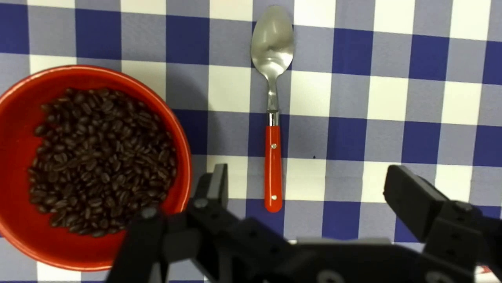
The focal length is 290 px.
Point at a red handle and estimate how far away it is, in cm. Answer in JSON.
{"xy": [272, 146], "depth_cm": 28.1}
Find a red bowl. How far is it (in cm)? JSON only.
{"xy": [68, 250], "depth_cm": 24.6}
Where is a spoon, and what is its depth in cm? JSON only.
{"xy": [272, 40], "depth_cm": 26.8}
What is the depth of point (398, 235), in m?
0.314
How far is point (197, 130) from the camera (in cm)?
28.5
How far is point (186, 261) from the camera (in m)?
0.297
